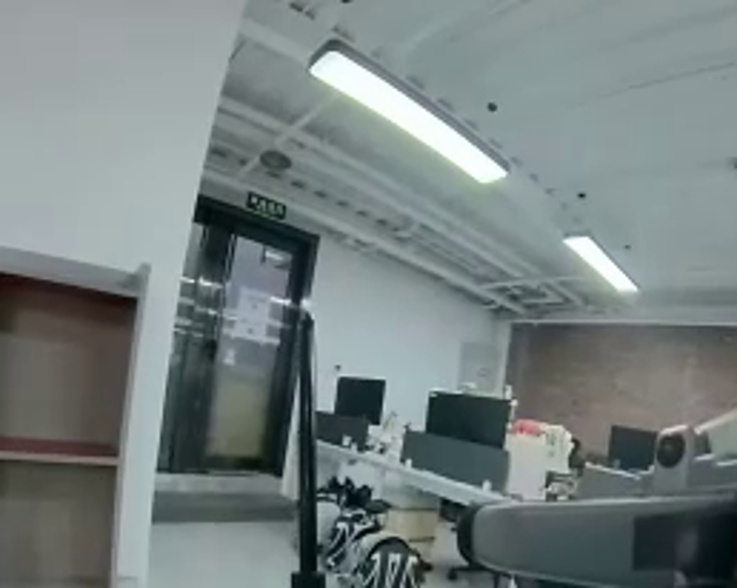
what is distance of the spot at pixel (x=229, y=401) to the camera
327.4 cm
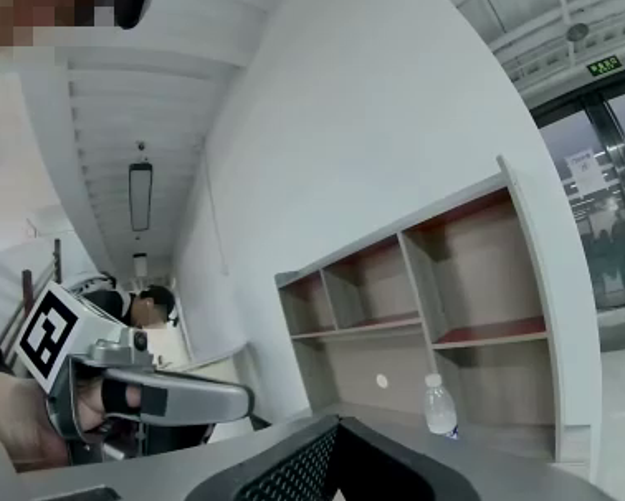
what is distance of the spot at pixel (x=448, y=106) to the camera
53.5 cm
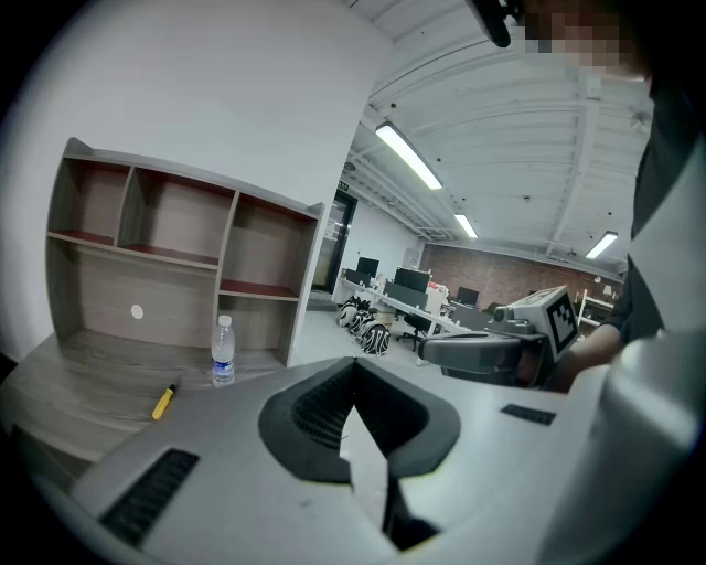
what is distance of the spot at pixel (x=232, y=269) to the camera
47.6 cm
